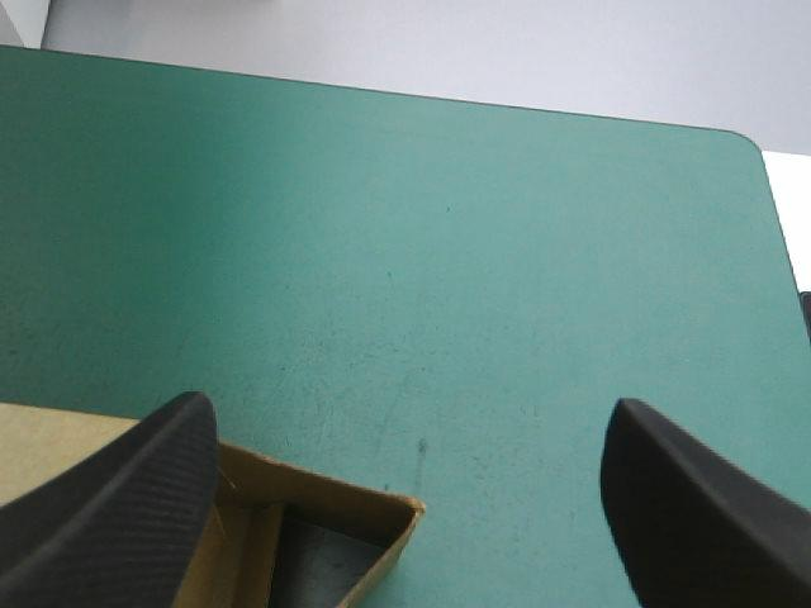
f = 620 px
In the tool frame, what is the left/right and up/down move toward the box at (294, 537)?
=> Left: 74 mm, down: 235 mm
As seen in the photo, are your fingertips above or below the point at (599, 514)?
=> Above
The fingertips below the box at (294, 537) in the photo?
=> No
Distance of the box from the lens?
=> About 414 mm
